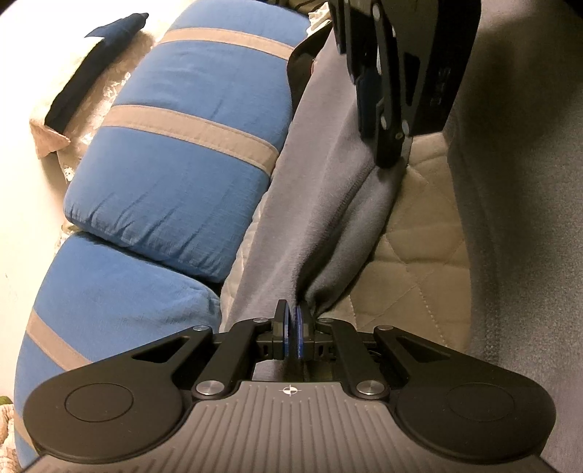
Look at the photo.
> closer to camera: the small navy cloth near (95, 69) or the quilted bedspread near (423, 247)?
quilted bedspread
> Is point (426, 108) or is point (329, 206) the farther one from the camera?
point (329, 206)
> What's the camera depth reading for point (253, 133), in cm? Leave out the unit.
38.1
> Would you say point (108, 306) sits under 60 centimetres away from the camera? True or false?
True.
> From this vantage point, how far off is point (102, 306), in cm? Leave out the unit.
31.1
